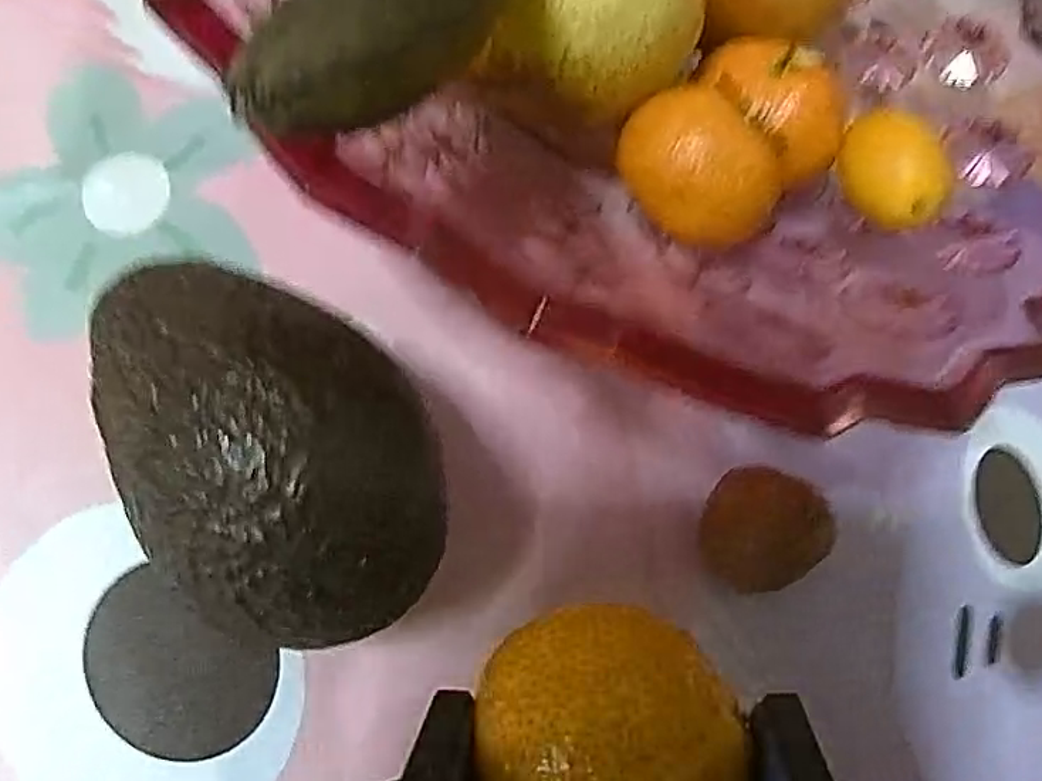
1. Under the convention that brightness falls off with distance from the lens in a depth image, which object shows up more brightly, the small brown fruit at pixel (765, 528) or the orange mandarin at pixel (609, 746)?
the orange mandarin
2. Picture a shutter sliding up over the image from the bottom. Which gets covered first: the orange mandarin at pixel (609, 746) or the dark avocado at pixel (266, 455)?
the orange mandarin
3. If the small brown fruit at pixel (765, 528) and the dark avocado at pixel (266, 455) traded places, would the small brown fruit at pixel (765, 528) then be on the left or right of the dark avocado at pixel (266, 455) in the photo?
left
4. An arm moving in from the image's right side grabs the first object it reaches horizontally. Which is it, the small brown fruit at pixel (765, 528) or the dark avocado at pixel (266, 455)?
the small brown fruit
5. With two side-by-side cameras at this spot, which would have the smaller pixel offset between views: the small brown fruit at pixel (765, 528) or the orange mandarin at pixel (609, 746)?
the small brown fruit
